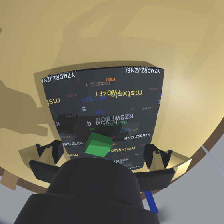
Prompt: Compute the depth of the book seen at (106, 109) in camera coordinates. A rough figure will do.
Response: 10 centimetres

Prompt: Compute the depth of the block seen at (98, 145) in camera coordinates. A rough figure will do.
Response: 11 centimetres

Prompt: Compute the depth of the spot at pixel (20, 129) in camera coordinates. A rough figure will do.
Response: 12 centimetres

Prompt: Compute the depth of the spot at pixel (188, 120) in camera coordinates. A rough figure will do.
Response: 16 centimetres

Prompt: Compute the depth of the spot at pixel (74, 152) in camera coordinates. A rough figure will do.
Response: 13 centimetres

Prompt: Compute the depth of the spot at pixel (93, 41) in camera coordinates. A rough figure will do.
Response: 8 centimetres

